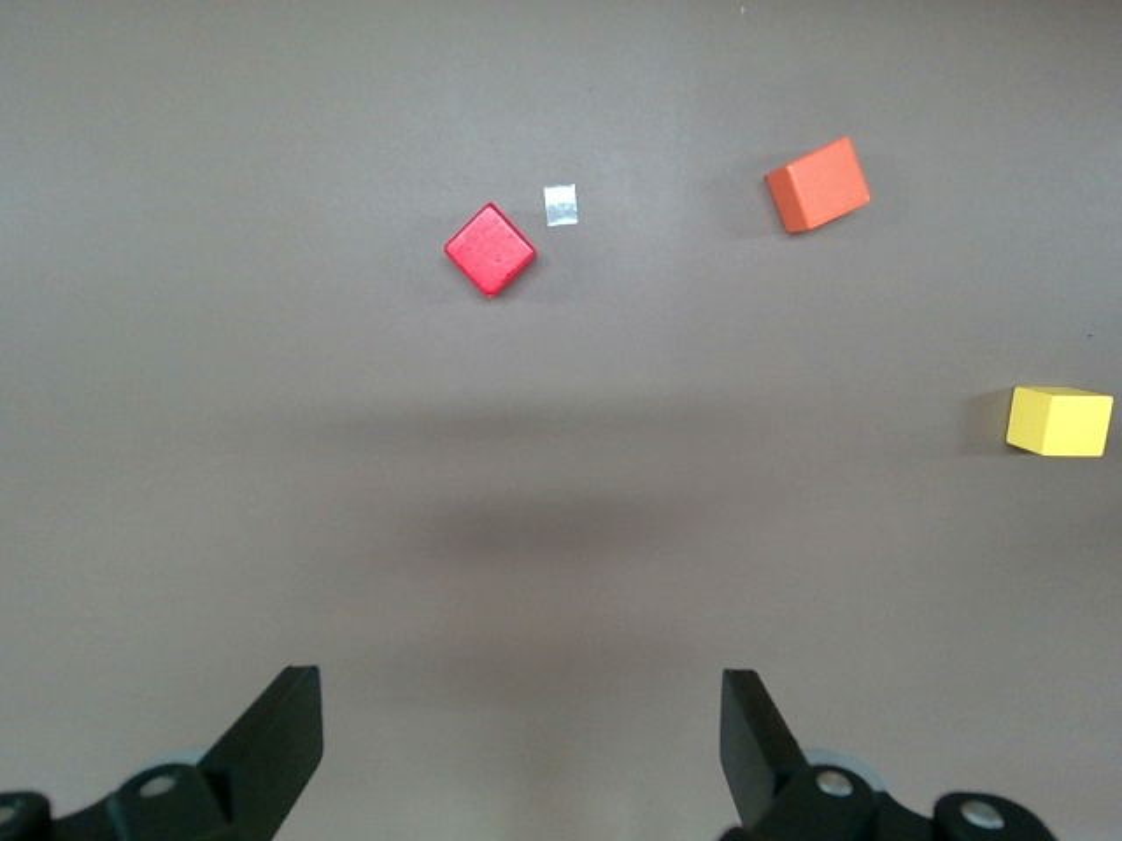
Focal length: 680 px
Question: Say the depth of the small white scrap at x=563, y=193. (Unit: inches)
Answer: 20.6 inches

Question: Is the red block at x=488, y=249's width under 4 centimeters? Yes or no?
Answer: No

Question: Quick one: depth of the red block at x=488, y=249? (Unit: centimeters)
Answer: 49.3 centimeters

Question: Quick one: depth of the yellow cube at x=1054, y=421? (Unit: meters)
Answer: 0.534 meters

